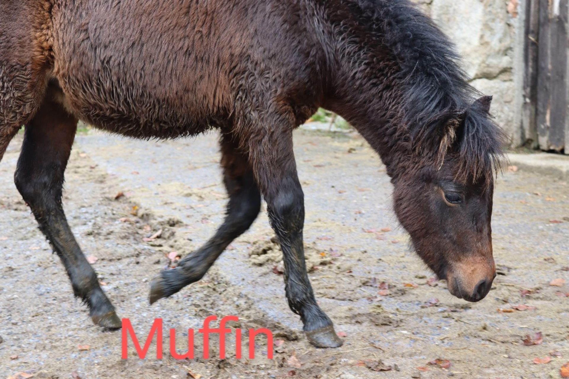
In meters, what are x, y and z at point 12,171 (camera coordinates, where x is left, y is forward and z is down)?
(3.24, 7.64, -0.22)

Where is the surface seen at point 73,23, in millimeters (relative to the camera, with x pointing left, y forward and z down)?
(1224, 3723, -961)

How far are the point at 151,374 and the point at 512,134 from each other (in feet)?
19.7

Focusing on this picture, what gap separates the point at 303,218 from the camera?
369 centimetres

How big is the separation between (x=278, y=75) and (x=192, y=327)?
1.61m

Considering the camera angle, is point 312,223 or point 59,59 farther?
point 312,223

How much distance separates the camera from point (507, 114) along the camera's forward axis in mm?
7941

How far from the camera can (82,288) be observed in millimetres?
3980

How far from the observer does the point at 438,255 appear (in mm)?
3604

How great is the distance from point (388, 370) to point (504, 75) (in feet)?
18.5

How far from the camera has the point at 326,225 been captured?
5.87 meters

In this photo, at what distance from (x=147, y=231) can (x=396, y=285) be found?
2.32 meters

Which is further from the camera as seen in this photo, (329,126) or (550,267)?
(329,126)

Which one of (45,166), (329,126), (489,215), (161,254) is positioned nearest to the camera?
(489,215)

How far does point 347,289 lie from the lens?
4.54 meters

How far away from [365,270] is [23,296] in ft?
8.02

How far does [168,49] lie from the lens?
12.0 feet

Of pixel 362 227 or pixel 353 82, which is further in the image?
pixel 362 227

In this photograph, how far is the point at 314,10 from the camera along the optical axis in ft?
11.9

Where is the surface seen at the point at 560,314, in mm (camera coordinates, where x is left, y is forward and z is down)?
(-1735, 4047, 789)

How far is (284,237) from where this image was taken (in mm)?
3697

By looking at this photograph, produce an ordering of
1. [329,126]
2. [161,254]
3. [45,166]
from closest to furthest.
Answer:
1. [45,166]
2. [161,254]
3. [329,126]

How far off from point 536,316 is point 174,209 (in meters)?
3.45
